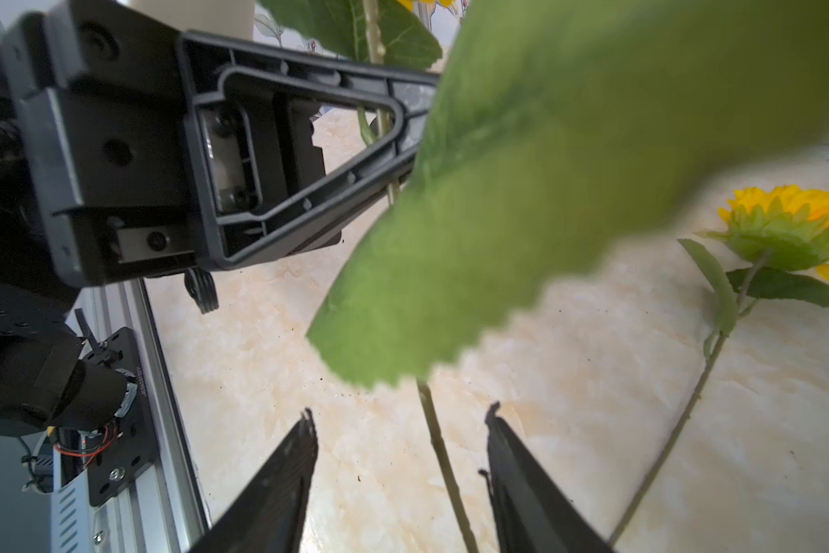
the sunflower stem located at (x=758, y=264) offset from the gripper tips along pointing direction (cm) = 19
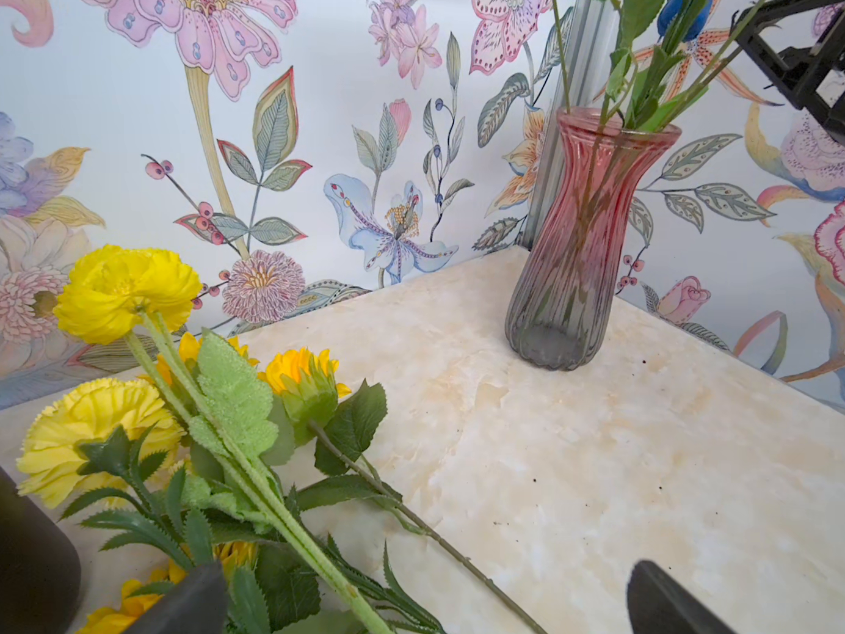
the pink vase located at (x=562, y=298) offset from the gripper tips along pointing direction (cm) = 30
